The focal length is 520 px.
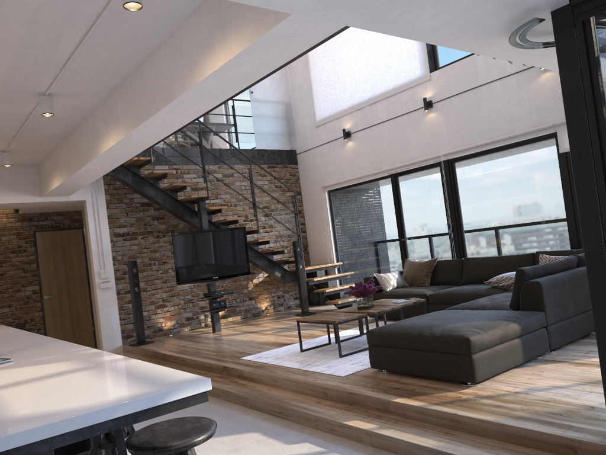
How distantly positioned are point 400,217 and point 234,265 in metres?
2.67

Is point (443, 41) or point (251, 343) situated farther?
point (251, 343)

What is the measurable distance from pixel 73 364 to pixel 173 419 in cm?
48

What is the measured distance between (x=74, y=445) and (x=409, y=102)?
7123 mm

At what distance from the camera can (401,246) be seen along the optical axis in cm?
820

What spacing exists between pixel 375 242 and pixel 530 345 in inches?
190

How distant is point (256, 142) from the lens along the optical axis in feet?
30.9

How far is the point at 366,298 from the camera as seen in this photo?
5484mm

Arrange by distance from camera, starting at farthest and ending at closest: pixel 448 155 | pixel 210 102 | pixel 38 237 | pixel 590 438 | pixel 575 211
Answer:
pixel 38 237 > pixel 448 155 > pixel 575 211 > pixel 210 102 > pixel 590 438

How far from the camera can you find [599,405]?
2911mm

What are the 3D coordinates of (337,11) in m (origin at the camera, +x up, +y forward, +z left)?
(0.95, 2.23, -0.15)

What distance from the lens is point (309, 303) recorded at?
9.86 meters

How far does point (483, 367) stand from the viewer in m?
3.55

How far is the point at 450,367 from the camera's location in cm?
363

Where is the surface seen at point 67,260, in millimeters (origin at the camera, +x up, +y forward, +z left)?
(-435, 8991, 4041)

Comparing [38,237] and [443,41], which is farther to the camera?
[38,237]

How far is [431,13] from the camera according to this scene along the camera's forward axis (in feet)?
7.79

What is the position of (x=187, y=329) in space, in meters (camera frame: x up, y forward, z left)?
(-1.49, 8.35, 1.83)

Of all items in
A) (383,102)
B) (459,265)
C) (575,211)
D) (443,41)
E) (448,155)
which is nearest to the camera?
(443,41)

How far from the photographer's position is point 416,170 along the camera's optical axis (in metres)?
7.86

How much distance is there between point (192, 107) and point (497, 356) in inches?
112

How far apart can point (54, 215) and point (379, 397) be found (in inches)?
288

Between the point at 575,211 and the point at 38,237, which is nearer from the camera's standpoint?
the point at 575,211
